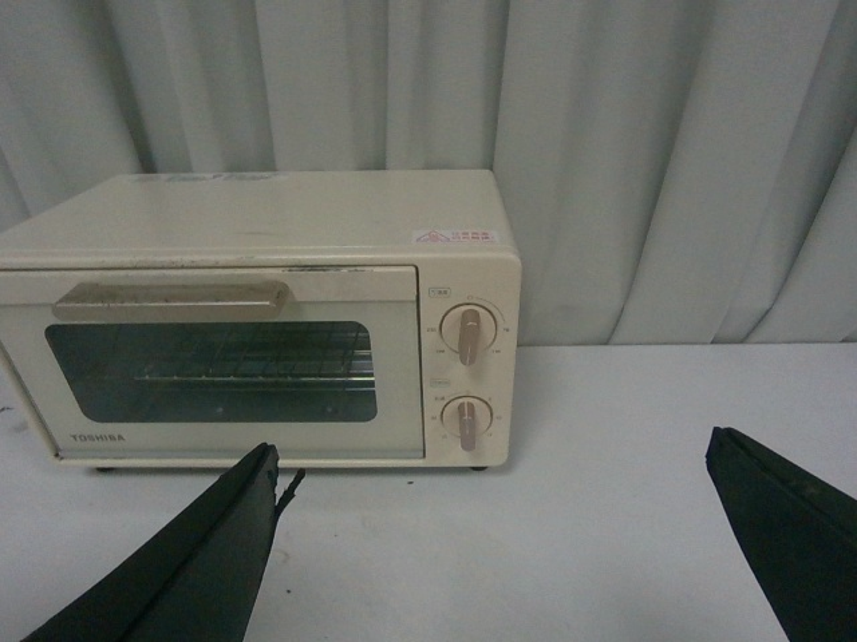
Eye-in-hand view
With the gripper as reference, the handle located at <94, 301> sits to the left.
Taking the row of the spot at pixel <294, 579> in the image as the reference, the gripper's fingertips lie above it.
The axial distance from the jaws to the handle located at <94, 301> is 20 cm.
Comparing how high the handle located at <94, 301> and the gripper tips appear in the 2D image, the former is higher.
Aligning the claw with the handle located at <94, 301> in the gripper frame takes 20 cm to the left and 7 cm down.
